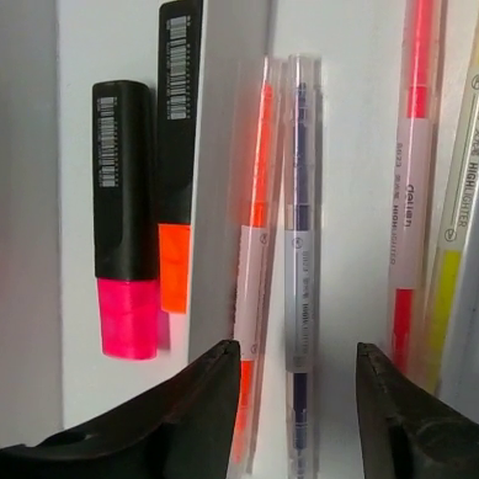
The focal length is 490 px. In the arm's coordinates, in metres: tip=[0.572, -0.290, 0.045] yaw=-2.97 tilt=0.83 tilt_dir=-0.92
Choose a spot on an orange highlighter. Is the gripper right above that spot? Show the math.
Orange highlighter: at (257, 198)
Where the gripper would land: (323, 339)
Offset right in the image: about -0.021 m
Offset up in the image: about 0.048 m
Image right, in the arm's axes = (cos(yaw), sin(yaw)) = (cos(-2.97), sin(-2.97)) = (-0.985, -0.171)
Image up, in the arm's axes = (-sin(yaw), cos(yaw)) = (0.171, -0.985)
Move = offset right * image right + offset up * image up = -0.021 * (-0.985, -0.171) + 0.048 * (0.171, -0.985) = (0.029, -0.044) m
Goal = tip + move = (0.572, -0.290) + (0.029, -0.044) = (0.601, -0.334) m
Length of the move = sqrt(0.029^2 + (-0.044)^2) = 0.053 m
Lined up (within 0.02 m)? 0.053 >= 0.02, so no
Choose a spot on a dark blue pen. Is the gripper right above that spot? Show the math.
Dark blue pen: at (299, 168)
Where the gripper would land: (323, 339)
Offset right in the image: about -0.007 m
Offset up in the image: about 0.058 m
Image right, in the arm's axes = (cos(yaw), sin(yaw)) = (cos(-2.97), sin(-2.97)) = (-0.985, -0.171)
Image up, in the arm's axes = (-sin(yaw), cos(yaw)) = (0.171, -0.985)
Move = offset right * image right + offset up * image up = -0.007 * (-0.985, -0.171) + 0.058 * (0.171, -0.985) = (0.017, -0.056) m
Goal = tip + move = (0.572, -0.290) + (0.017, -0.056) = (0.589, -0.346) m
Length of the move = sqrt(0.017^2 + (-0.056)^2) = 0.059 m
Lined up (within 0.02 m)? 0.059 >= 0.02, so no
